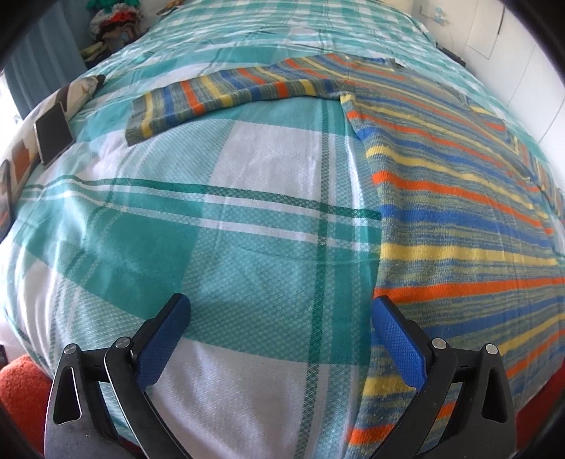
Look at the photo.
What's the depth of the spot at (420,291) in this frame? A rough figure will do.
103 mm
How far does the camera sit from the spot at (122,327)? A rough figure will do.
85 mm
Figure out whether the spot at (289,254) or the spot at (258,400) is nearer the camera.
The spot at (258,400)
